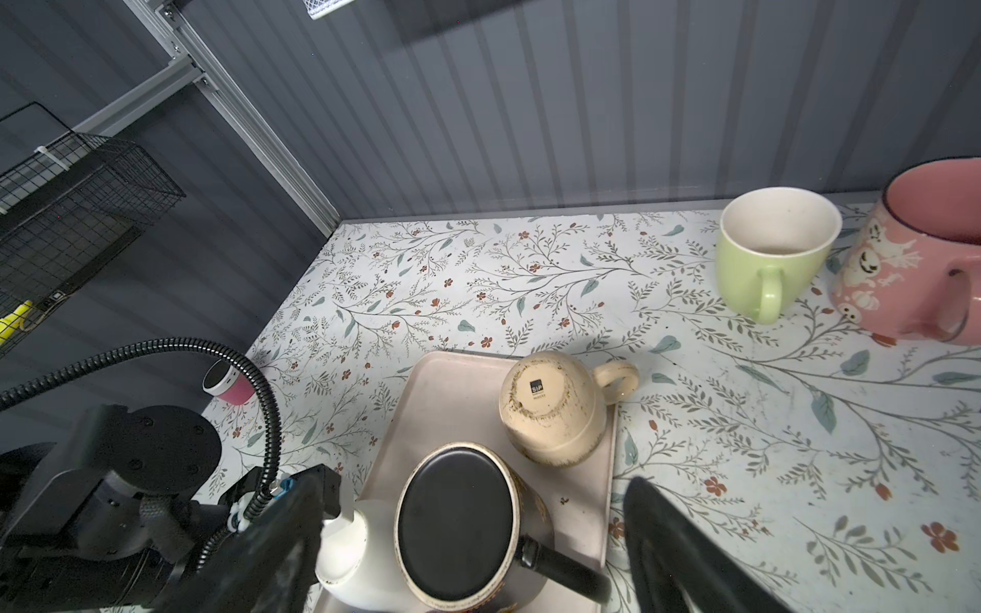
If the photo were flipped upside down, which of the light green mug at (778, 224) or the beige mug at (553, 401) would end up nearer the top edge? The beige mug
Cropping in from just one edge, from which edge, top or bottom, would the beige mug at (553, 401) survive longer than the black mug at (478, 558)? Bottom
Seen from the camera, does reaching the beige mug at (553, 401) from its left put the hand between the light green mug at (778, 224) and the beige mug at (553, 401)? No
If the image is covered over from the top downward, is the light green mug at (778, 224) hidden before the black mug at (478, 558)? Yes
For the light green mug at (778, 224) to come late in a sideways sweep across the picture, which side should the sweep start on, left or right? Left
